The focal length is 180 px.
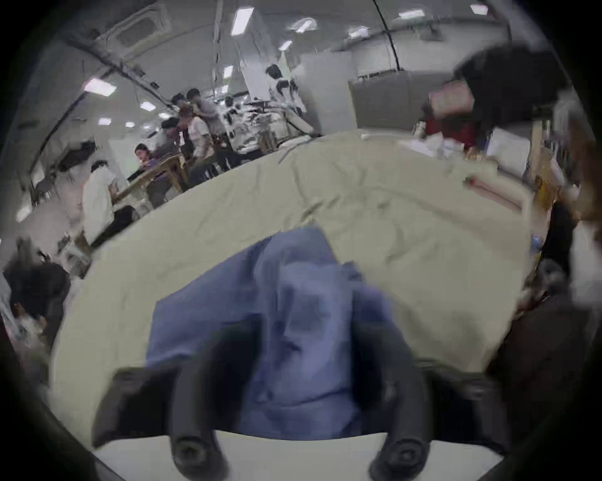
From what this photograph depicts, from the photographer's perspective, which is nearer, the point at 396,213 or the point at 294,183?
the point at 396,213

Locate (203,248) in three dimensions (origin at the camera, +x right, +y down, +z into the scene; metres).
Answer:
(-0.191, 0.014, 0.314)

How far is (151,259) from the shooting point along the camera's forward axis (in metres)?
0.343

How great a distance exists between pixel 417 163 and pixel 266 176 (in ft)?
1.575

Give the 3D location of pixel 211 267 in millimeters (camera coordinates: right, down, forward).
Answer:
(-146, 43, 262)

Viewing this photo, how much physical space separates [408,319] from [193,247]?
1.242 feet

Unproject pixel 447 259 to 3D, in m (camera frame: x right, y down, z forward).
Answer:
(0.179, 0.022, 0.171)

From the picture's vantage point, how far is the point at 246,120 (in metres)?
2.864

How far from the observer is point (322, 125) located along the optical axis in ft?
8.898

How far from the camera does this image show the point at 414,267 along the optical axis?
0.582 feet

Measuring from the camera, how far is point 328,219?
0.290 metres

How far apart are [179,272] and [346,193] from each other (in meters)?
0.357

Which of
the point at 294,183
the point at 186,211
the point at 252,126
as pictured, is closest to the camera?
the point at 294,183

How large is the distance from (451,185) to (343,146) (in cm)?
51.6

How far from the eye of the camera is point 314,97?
2378mm

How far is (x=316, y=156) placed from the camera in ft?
2.083

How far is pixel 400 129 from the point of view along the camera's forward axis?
2.598ft

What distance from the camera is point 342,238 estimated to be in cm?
24.6

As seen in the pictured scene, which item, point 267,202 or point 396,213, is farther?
point 267,202

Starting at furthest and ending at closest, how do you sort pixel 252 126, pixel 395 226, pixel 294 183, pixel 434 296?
pixel 252 126
pixel 294 183
pixel 395 226
pixel 434 296

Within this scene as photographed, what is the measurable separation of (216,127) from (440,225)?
2831mm

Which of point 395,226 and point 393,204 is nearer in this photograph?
point 395,226

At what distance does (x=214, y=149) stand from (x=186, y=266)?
2241 millimetres
